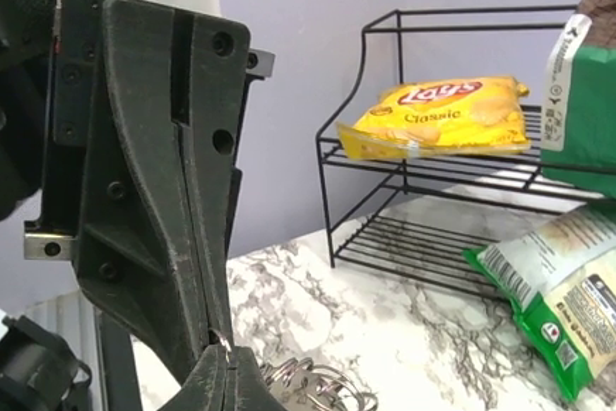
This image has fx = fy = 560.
Is the separation between the green packet and the tool tip below 0.9 meters? (Y/N) Y
